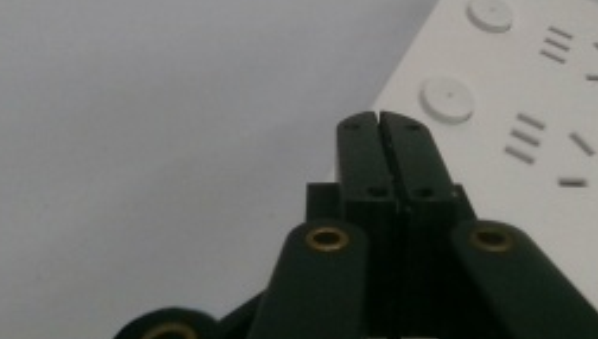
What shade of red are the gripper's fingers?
The gripper's fingers aren't red; they are black.
Determine whether point (60,148) or point (319,22) is closer to the camera.
Point (60,148)
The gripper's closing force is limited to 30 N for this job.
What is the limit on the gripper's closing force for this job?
The closing force is limited to 30 N.
In terms of depth, which comes first from the camera: point (435,221) or point (499,155)?
Point (435,221)
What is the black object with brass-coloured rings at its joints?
It is a robot gripper.
From where this photo was taken, how far away is the point at pixel (535,98)? Round it.
14 cm
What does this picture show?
A dark two-fingered robot gripper with its jaws nearly closed is seen over a pale surface, beside a white panel with round raised discs and small grey slots.
